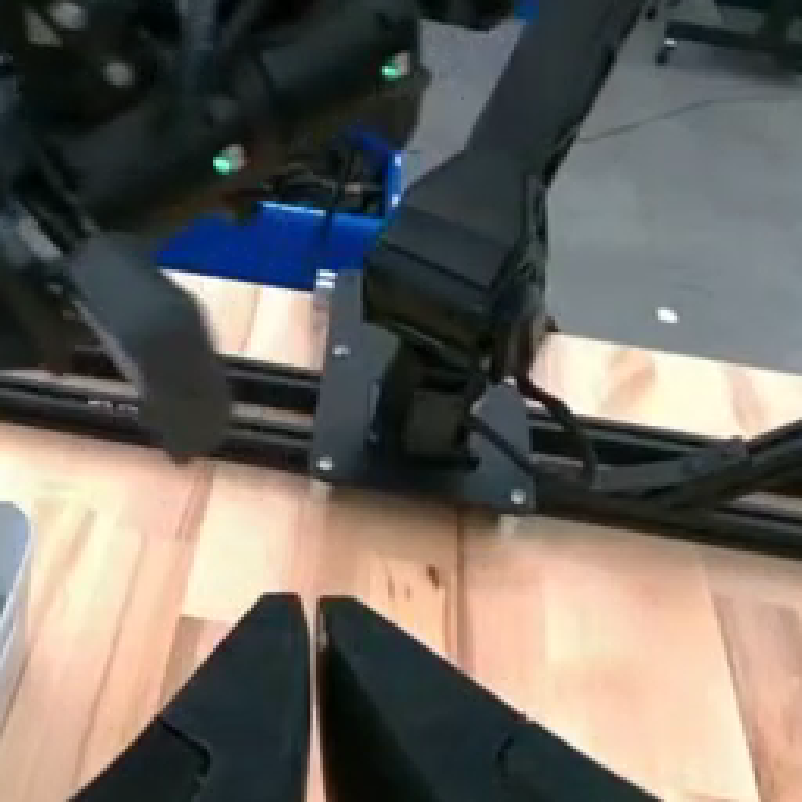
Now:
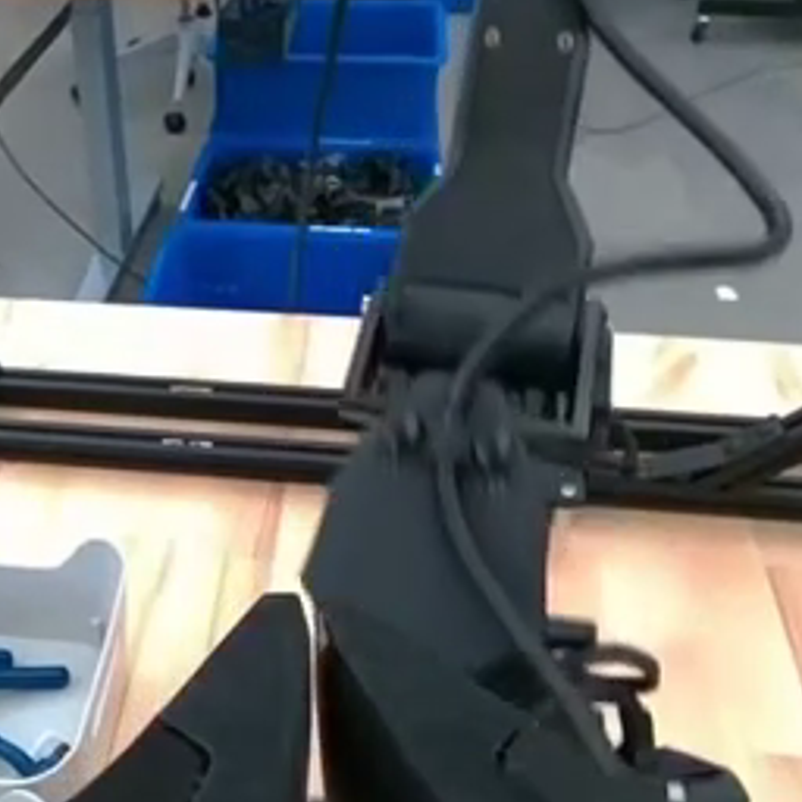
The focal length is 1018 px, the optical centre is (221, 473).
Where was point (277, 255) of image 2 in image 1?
[229, 225]
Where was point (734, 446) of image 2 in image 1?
[694, 466]
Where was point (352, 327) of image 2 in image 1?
[300, 302]
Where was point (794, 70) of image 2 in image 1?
[751, 102]
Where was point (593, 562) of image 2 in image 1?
[537, 574]
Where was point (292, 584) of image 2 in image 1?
[216, 570]
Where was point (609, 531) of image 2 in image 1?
[554, 542]
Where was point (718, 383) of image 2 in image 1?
[676, 399]
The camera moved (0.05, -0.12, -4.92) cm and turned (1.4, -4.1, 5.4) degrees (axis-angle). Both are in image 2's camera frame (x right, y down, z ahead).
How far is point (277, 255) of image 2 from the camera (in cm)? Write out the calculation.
Match in image 1: (229, 225)
Lens distortion: small
With the camera's turn undone = (229, 225) rotated by (-1.4, 4.1, -5.4) degrees = (279, 248)
Disparity in y = 248 - 255 = -7 px, too small to triangulate
Estimated depth: about 206.7 cm
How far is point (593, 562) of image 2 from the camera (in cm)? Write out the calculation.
Match in image 1: (537, 574)
Lens distortion: small
With the camera's turn undone = (537, 574) rotated by (-1.4, 4.1, -5.4) degrees = (629, 568)
Disparity in x = 629 - 593 = 36 px
Pixels from centre = 629 - 221 = 408 px
Depth = (focal length * move right - pixels from centre * move ahead) / disparity = (1018 * 0.05 - 408 * (-4.92)) / 36 = (50.9 - (-2007.36)) / 36 = 2058.26 / 36 = 57.2 cm
